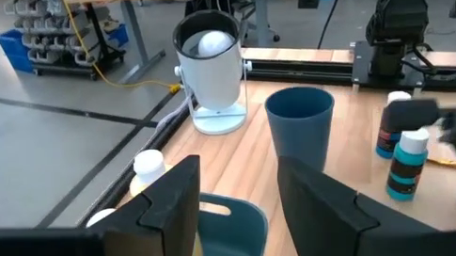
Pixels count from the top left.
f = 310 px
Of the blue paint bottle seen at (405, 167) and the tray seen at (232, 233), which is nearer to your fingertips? the tray
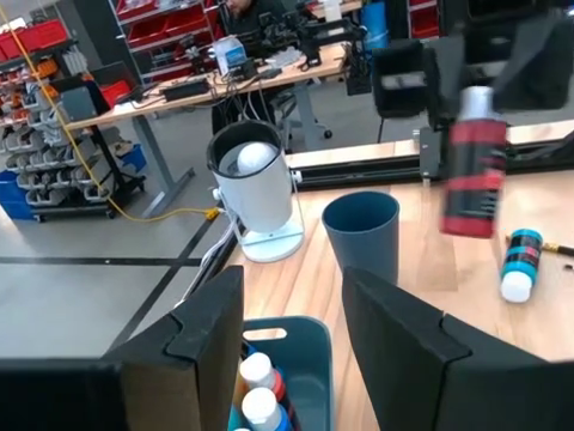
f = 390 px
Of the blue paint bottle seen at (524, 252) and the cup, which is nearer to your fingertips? the cup
